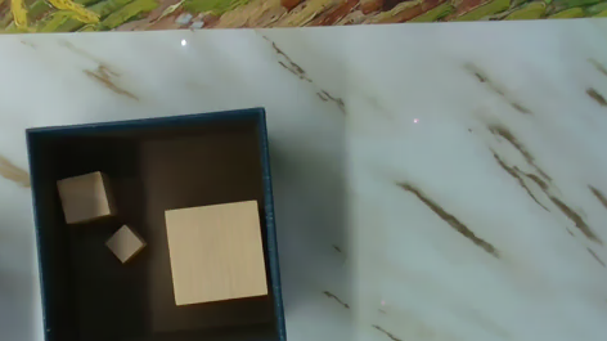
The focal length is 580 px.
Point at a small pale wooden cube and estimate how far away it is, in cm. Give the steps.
Location: (85, 191)
Opposite edges: (62, 203), (111, 192)
Apparent size = √((111 - 62)² + (203 - 192)²) = 50 px
True size ≈ 3.3 cm
Depth = focal length × true size / apparent size = 580 × 3.3 / 50 = 38.3 cm
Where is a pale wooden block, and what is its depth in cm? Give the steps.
Location: (214, 232)
Opposite edges: (210, 206), (222, 299)
Apparent size = √((222 - 210)² + (299 - 206)²) = 94 px
True size ≈ 6.0 cm
Depth = focal length × true size / apparent size = 580 × 6.0 / 94 = 37.0 cm
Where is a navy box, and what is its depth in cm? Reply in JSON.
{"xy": [184, 161], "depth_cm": 42.3}
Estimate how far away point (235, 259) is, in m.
0.367
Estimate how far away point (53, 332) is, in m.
0.364
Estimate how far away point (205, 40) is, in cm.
42.6
